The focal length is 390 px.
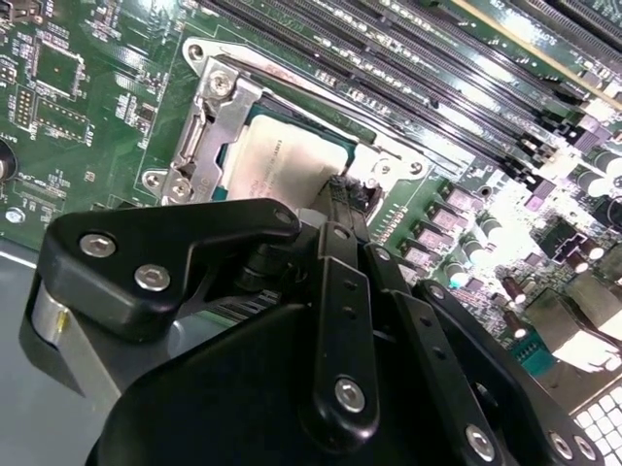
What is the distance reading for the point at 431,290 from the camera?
0.116 meters

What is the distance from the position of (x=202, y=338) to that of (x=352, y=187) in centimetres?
10.5

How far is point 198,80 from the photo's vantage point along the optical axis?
0.142 meters

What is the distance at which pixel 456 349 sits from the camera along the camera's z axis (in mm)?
104

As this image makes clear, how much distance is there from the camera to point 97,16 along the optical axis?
5.24 inches

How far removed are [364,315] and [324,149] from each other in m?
0.077

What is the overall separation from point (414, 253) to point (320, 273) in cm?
8.7

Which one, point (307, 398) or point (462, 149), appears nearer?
point (307, 398)

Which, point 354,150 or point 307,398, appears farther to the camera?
point 354,150

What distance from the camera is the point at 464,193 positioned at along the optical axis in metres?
0.154

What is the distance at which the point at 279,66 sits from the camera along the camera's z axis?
138 millimetres

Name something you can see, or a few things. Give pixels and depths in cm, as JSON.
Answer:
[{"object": "thin silver metal cpu cover", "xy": [209, 112], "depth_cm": 14.5}]

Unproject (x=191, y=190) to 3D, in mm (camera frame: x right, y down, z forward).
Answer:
(-48, -17, 159)

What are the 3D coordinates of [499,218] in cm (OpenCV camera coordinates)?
(8.2, -0.5, 16.6)

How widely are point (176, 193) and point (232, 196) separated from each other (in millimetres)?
24

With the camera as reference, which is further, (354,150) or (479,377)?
(354,150)

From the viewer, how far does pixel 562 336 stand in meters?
0.165

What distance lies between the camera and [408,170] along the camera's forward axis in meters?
0.155
